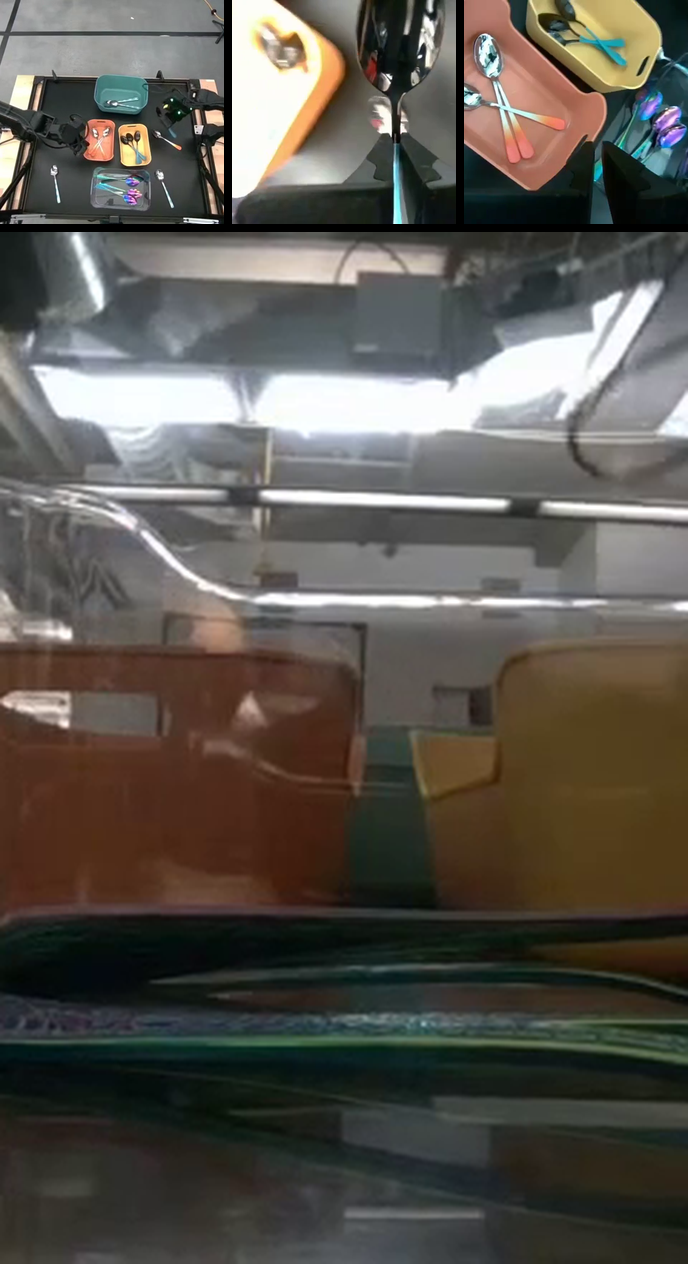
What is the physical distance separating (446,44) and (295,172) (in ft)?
0.865

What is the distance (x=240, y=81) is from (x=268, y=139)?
0.088m

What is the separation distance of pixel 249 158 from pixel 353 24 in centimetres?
21.8

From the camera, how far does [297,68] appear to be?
0.268m

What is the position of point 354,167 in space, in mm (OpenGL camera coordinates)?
(14, -71, -262)

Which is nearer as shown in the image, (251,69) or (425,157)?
(425,157)

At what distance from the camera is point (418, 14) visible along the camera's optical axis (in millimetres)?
77

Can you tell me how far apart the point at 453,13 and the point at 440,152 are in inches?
5.70

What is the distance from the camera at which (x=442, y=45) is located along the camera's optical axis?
193 mm

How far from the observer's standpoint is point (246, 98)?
311mm

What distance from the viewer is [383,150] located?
0.261 ft

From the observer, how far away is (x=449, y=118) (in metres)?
0.200

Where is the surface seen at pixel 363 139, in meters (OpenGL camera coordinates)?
(0.024, -0.034, -0.250)

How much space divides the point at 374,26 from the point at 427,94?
14.7cm

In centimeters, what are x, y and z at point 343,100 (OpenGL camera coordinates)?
(0.1, 1.4, -25.5)

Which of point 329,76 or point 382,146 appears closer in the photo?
point 382,146

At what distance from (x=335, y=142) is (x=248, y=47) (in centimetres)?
16.7

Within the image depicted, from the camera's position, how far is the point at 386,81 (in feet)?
0.304

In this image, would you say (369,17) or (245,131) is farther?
(245,131)

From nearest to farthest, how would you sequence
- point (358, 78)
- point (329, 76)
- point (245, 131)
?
point (329, 76) < point (358, 78) < point (245, 131)

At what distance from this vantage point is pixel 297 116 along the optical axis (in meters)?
0.202

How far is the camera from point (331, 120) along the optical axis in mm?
267

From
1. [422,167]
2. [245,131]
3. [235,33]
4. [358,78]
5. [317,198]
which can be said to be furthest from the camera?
[245,131]
